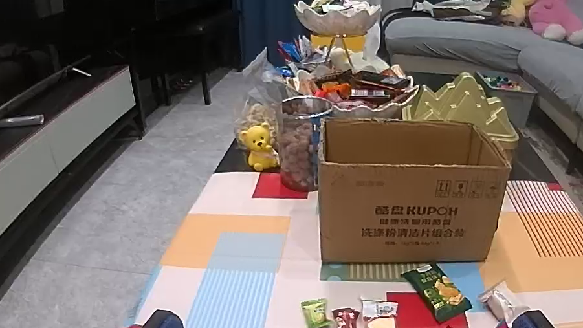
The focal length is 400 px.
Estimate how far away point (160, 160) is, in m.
1.642
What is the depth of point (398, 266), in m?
0.535
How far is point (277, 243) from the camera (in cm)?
57.3
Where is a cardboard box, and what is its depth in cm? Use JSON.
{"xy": [407, 191], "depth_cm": 46.8}
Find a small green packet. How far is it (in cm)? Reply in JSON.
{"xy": [440, 293], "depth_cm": 48.0}
